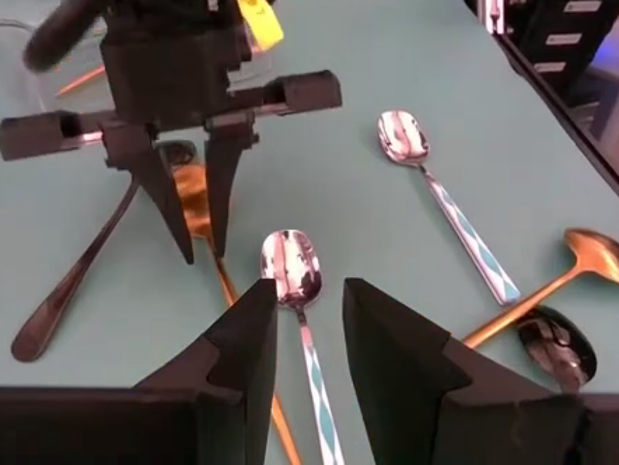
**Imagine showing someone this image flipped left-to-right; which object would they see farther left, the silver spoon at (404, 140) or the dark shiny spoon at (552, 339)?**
the dark shiny spoon

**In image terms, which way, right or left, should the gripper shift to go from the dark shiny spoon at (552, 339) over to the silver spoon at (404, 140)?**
left

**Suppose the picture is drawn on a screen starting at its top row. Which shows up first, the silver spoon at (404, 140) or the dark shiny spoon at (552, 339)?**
the silver spoon

